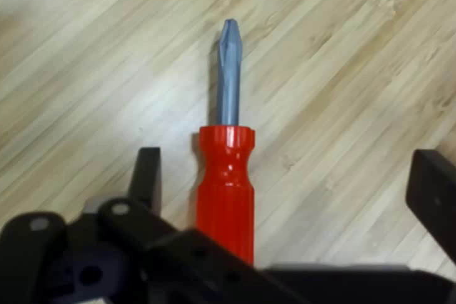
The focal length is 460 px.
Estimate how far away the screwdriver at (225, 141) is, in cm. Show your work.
Actual size: about 2.4 cm
Opposite edges: (199, 141), (254, 141)
Size in the image = 254 - 199 = 55 px
Distance from the camera = focal length * actual size / size in the image = 460 * 2.4 / 55 = 20.1 cm
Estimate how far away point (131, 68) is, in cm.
20.9
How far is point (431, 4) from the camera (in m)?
0.24
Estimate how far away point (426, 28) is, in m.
0.24
